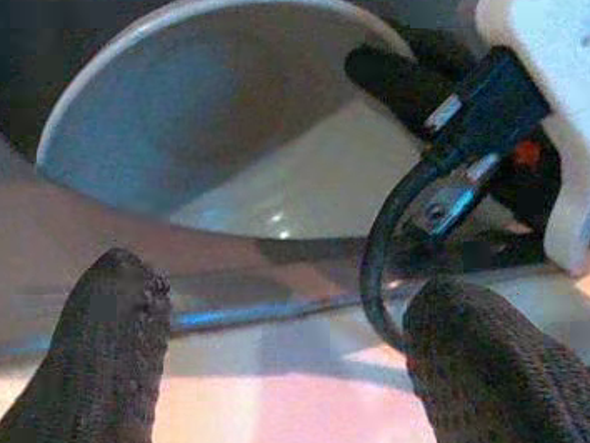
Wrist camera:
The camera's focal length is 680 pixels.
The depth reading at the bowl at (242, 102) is 311mm.
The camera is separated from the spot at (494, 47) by 165mm.
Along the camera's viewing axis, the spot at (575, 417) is 68mm out.
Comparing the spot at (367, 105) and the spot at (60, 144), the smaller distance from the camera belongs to the spot at (60, 144).
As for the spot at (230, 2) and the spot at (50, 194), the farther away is the spot at (230, 2).
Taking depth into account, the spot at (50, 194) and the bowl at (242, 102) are 116mm apart.
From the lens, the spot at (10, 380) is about 155mm away.
